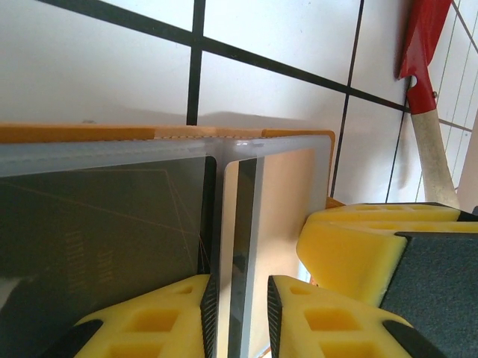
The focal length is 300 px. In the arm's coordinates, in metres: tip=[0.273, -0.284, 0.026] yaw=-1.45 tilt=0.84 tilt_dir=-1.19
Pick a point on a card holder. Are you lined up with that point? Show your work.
Card holder: pixel (75, 133)
Where the gripper would land if lowered vertically: (229, 280)
Error right in the picture ≈ -0.038 m
Error up in the picture ≈ 0.051 m
Picture right, in the arm's axes = (cos(yaw), sin(yaw)) = (cos(-1.45), sin(-1.45)) = (0.121, -0.993)
Picture up, in the arm's axes = (-sin(yaw), cos(yaw)) = (0.993, 0.121)
Move = error right × picture right + error up × picture up = -0.038 × (0.121, -0.993) + 0.051 × (0.993, 0.121) = (0.046, 0.044) m
Goal = tip + move = (0.273, -0.284) + (0.046, 0.044) = (0.319, -0.240) m
Length of the move = √(0.046² + 0.044²) = 0.064 m
Lined up (within 0.02 m)? 0.064 ≥ 0.02, so no
